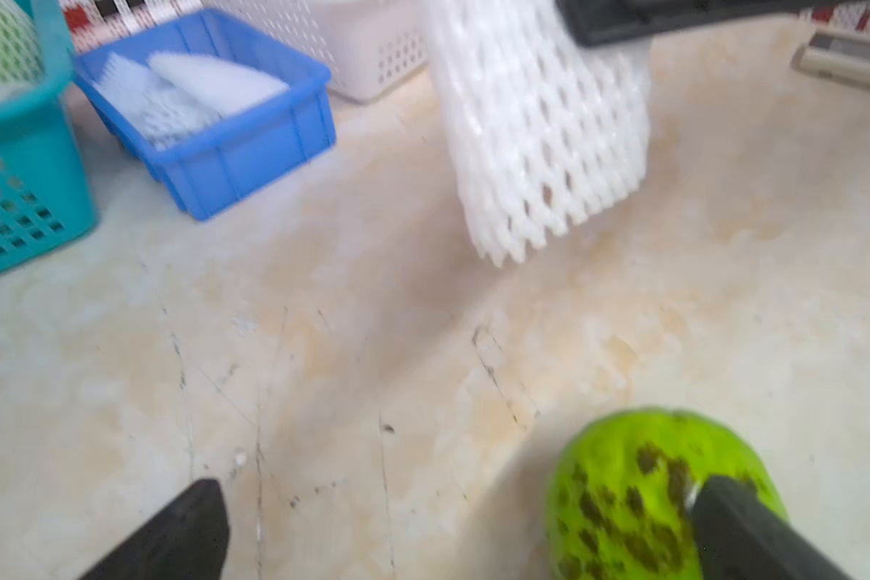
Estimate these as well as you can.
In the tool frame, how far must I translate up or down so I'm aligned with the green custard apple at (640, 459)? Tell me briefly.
It's 3.2 centimetres down.
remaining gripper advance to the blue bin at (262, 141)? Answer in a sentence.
Along the tool axis, the blue bin at (262, 141) sits beyond the tool tip by 26.7 centimetres.
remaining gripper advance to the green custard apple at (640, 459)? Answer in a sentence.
Along the tool axis, the green custard apple at (640, 459) sits beyond the tool tip by 3.6 centimetres.
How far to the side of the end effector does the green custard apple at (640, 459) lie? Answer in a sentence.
The side offset from the fingertips to the green custard apple at (640, 459) works out to 5.3 centimetres to the right.
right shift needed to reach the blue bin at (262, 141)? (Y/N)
N
